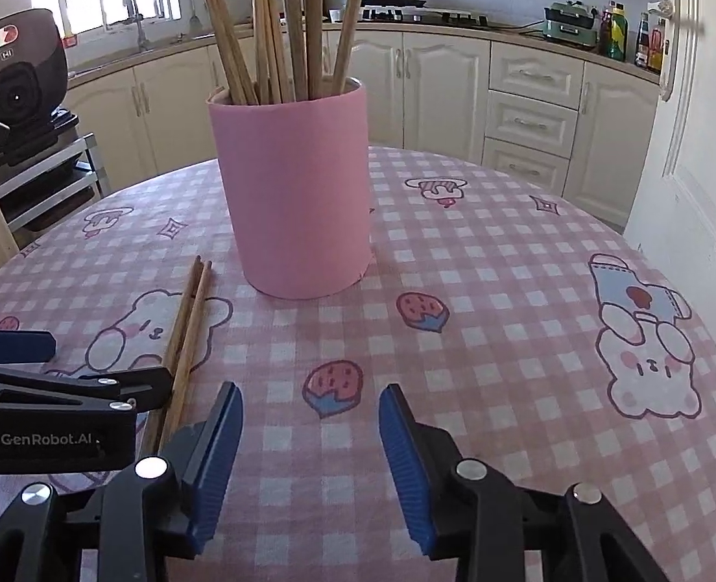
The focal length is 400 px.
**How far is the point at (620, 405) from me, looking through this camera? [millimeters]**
Approx. 157 millimeters

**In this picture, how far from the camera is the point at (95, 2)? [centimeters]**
Approx. 138.0 centimeters

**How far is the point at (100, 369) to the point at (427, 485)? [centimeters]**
Approx. 17.8 centimeters

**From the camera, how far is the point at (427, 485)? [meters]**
Approx. 0.076 meters

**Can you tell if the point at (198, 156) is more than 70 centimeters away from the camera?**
Yes

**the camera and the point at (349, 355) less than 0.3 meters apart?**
Yes

